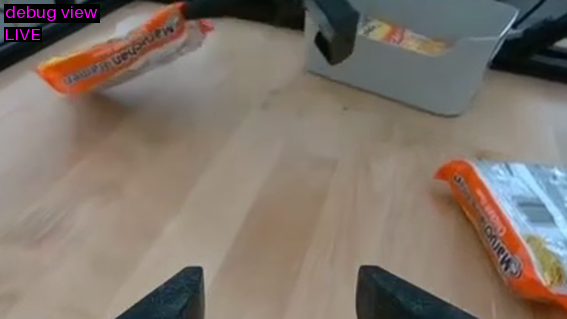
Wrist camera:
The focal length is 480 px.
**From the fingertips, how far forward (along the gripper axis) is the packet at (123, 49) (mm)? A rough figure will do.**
310

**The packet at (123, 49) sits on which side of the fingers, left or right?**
left

